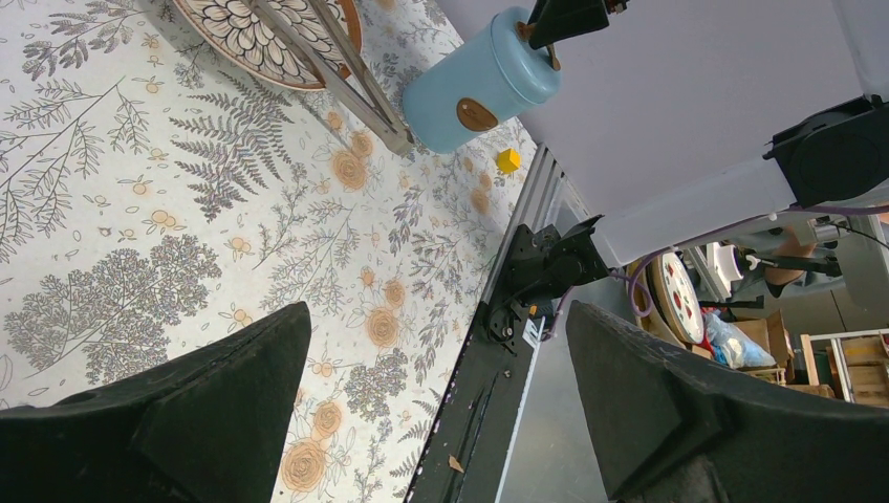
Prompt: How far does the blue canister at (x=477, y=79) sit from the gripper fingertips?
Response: About 16.2 in straight-line.

